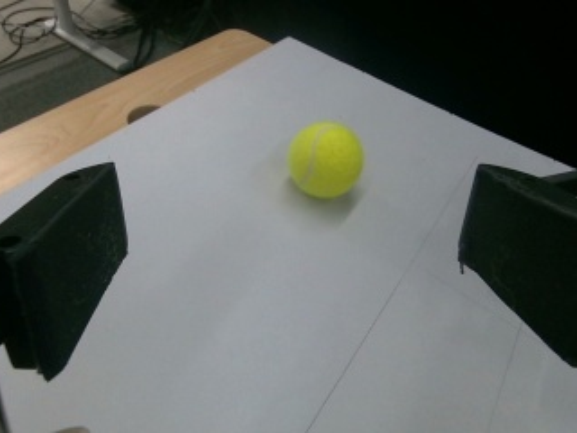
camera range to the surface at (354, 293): 31 centimeters.
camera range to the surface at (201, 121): 41 centimeters.
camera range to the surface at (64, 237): 7 centimeters.
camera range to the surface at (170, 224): 32 centimeters.
